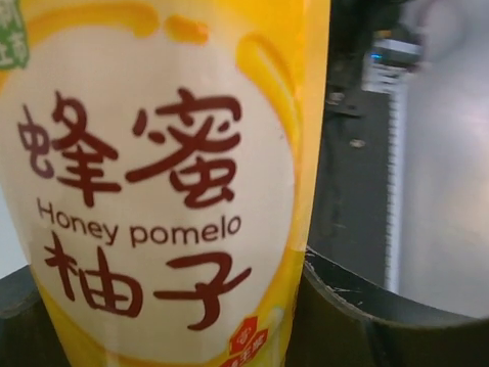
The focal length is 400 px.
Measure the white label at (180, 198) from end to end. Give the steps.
Physical size ~ 5.1 cm
Edges: (1, 182), (292, 208)
Size in pixels = sqrt((292 - 1)**2 + (208 - 182)**2) = 292 px
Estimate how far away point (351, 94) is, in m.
0.451
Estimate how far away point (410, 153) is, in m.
0.443
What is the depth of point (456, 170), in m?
0.443
